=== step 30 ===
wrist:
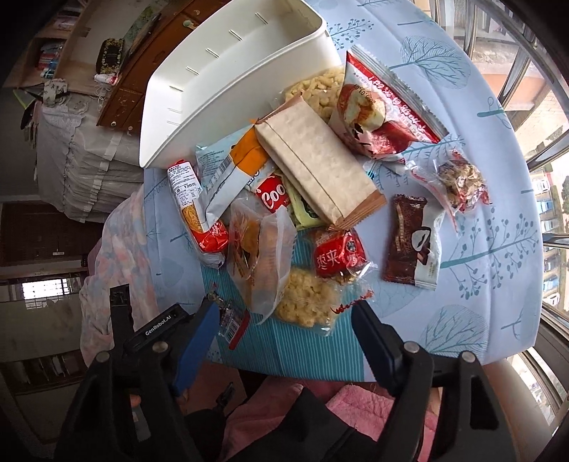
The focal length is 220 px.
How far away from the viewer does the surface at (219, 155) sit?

24.0 cm

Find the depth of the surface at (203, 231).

23.8 cm

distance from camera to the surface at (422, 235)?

16.2 cm

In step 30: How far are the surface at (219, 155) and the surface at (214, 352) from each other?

30.3 cm

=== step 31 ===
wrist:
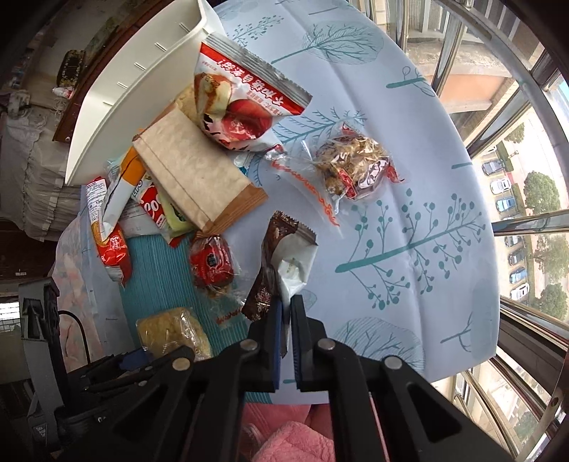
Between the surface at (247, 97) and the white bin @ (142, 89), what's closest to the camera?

the surface at (247, 97)

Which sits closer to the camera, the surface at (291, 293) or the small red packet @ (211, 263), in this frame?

the surface at (291, 293)

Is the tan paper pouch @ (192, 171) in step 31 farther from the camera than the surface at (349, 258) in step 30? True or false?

false

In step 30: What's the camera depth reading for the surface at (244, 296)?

20.0 cm

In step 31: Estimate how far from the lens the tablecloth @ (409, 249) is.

14.1 cm

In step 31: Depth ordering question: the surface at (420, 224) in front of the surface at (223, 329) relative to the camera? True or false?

true

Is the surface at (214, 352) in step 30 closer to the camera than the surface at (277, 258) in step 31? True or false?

false

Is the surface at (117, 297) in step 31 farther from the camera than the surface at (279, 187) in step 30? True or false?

true

